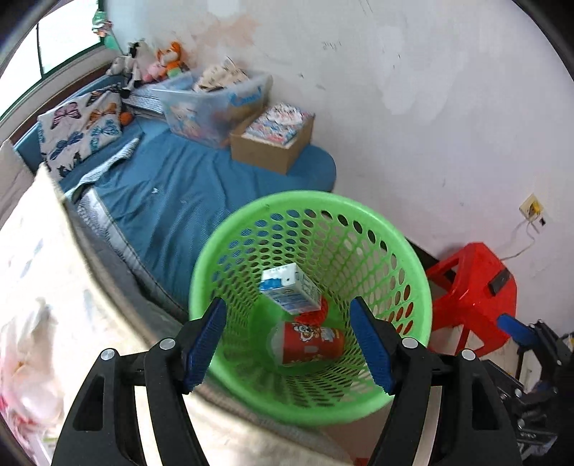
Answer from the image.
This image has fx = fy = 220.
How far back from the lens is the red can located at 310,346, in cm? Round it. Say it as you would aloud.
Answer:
thirty-three centimetres
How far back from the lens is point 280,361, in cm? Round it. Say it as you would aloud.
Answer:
thirty-three centimetres
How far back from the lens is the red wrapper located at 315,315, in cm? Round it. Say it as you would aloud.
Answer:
forty centimetres
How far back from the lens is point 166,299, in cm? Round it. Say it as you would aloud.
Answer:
forty-eight centimetres
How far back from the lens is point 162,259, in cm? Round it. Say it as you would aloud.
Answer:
fifty-two centimetres
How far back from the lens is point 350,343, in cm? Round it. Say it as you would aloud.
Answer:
thirty-six centimetres
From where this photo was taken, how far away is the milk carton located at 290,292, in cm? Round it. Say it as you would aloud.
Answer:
thirty-four centimetres
